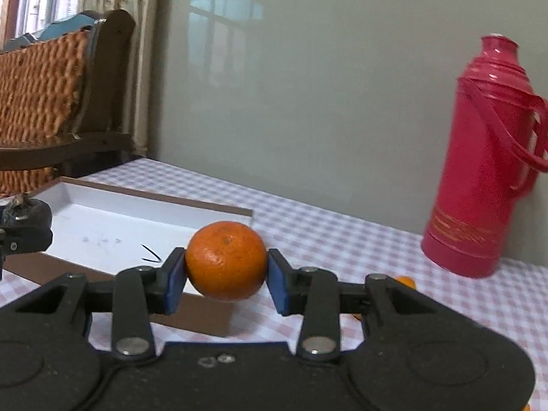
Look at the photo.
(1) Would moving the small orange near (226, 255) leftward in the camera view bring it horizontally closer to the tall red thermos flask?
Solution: no
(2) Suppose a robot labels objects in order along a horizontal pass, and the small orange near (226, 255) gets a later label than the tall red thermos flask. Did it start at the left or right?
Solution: right
